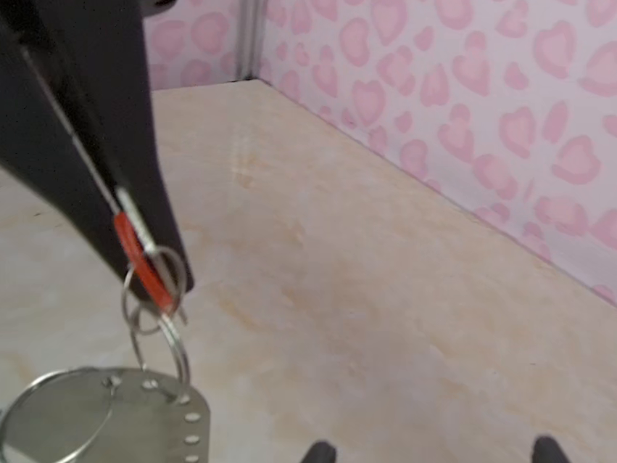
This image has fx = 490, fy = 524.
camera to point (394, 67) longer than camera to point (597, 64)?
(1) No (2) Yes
(2)

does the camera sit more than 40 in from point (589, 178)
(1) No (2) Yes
(1)

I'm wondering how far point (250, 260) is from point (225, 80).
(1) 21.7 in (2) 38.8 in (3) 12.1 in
(1)

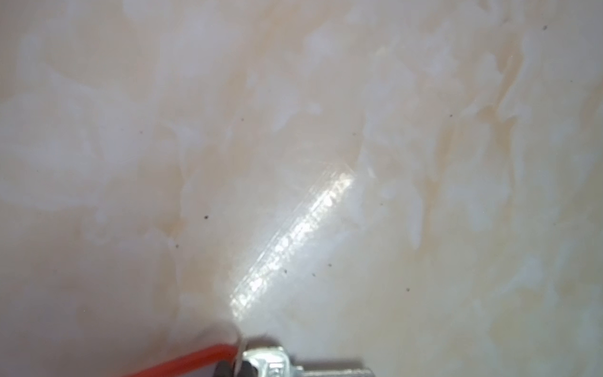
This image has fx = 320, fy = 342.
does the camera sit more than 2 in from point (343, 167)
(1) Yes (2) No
(1)

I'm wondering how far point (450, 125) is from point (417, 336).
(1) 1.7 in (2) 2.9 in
(2)

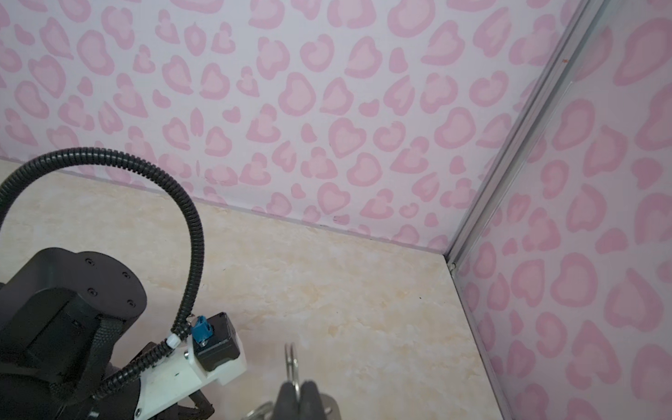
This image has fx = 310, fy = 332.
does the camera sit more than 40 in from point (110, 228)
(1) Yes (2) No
(2)

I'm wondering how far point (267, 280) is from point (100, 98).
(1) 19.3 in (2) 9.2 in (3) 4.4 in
(1)

